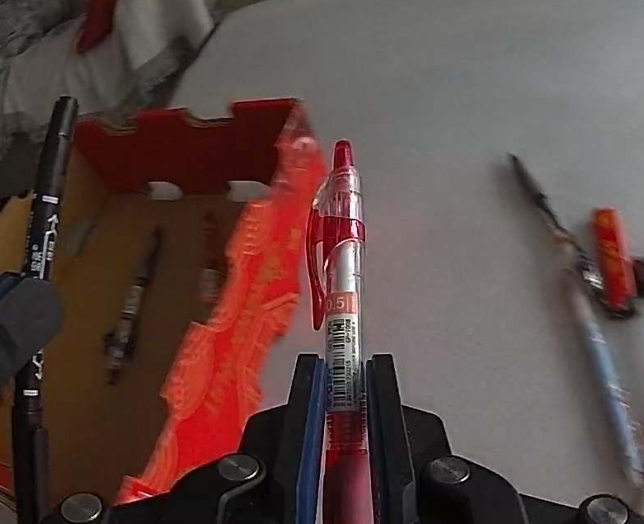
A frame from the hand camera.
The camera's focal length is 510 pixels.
### Tell me how far into the scene the red gel pen near (346, 336) sits, measured from the camera.
121 mm

### Find the depth of the surface at (10, 220).
356 mm

### Estimate how far from the lens the surface at (54, 360) is.
351 mm

